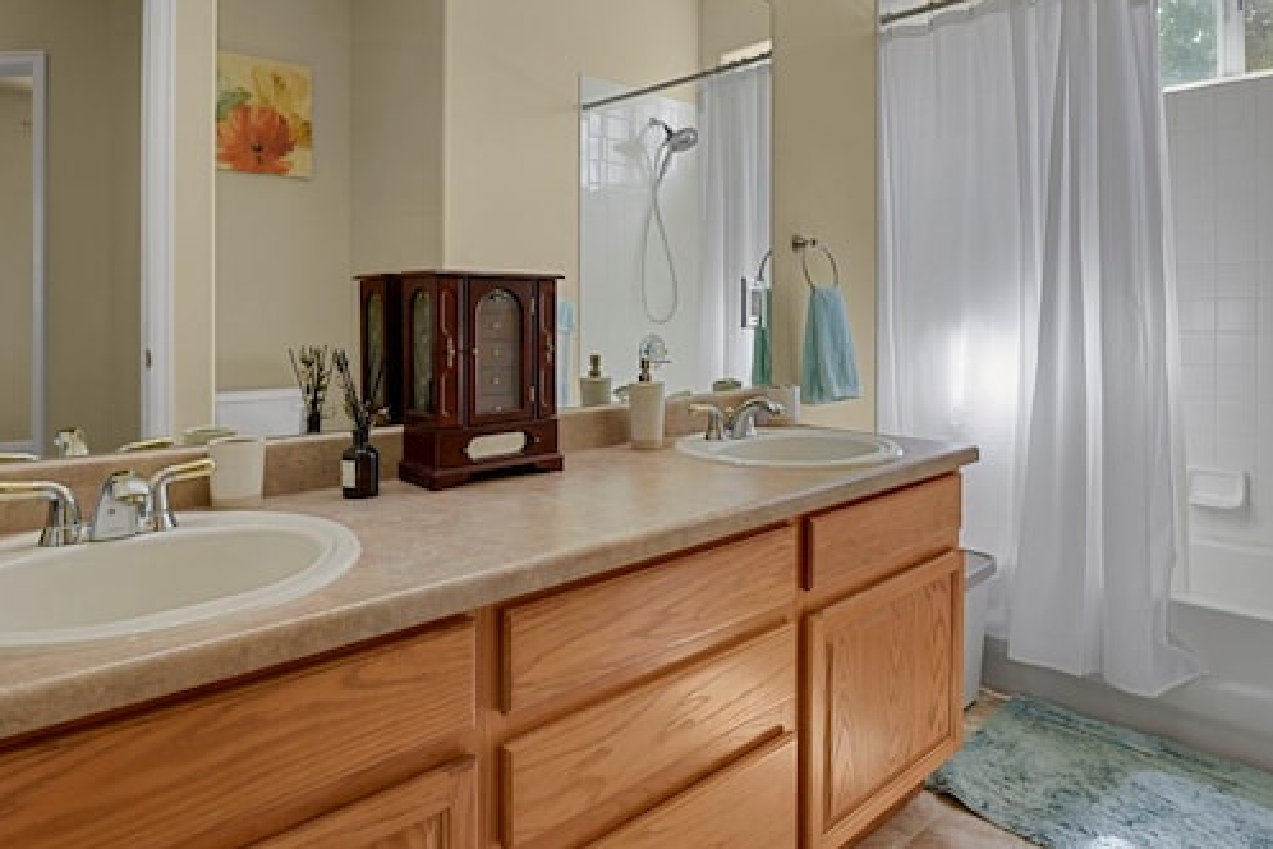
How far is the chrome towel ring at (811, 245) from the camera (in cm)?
242.6
